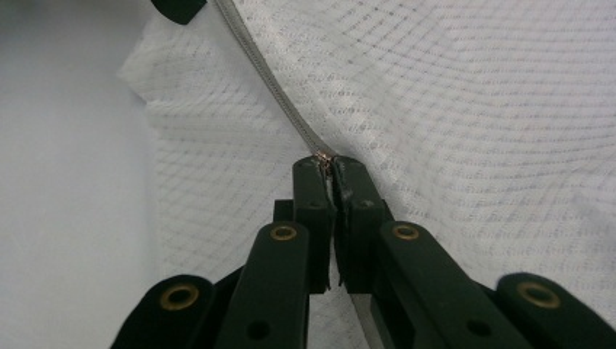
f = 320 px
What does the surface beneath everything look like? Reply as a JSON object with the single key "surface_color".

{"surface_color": "white"}

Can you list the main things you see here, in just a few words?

black gripper, white mesh fabric, grey zipper

i need the depth for the surface at (247, 63)
Answer in a sentence.

The surface at (247, 63) appears at a camera distance of 11.9 cm.

Tell me if the zipper at (269, 80) is nearer to the camera than 6.7 cm. (yes/no)

No.

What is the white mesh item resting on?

The white mesh item is lying on a plain, pale surface.

